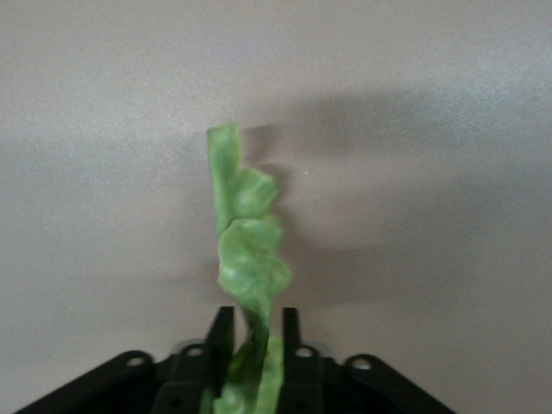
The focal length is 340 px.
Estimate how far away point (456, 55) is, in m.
0.159
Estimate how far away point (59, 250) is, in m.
0.185
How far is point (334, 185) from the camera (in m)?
0.173
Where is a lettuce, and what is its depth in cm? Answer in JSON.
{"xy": [254, 275], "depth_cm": 14.2}
